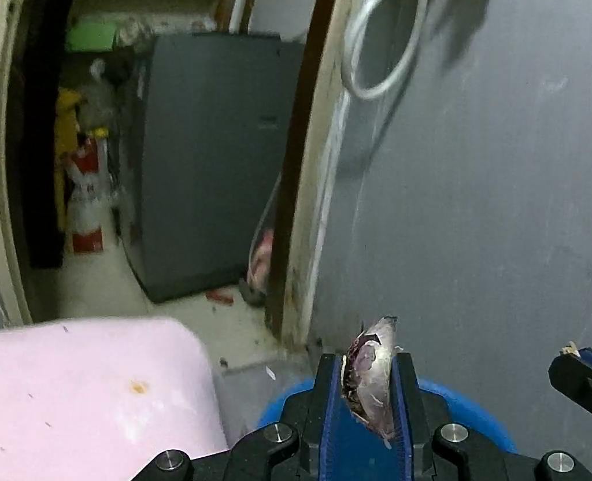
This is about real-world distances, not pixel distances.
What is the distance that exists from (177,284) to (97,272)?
42.1 centimetres

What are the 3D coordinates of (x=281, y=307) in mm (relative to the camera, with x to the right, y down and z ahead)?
(-42, 187, 982)

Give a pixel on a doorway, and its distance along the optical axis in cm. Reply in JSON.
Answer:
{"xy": [157, 144], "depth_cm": 91.2}

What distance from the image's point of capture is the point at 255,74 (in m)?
0.993

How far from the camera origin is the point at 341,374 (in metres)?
0.105

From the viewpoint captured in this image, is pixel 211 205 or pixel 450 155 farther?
pixel 211 205

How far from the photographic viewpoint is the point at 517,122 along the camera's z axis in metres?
0.498

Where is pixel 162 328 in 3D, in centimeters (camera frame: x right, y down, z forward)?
(-11.6, 7.1, 28.1)

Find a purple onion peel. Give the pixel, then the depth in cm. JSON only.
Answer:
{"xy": [371, 383], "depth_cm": 9.7}

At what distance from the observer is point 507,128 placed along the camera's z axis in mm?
518

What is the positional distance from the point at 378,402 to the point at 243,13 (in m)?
1.872

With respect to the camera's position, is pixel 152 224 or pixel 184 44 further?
pixel 152 224

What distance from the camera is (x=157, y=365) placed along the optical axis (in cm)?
23.2

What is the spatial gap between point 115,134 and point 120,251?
50.0cm

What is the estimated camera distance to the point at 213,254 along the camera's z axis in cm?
116.5

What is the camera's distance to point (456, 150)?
618 millimetres

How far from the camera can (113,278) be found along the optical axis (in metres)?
1.237

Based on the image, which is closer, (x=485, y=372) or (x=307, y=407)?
(x=307, y=407)

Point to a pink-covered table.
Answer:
(58, 404)

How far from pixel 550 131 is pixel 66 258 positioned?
1666mm

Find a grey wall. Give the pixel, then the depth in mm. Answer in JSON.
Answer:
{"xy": [589, 173], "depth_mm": 397}
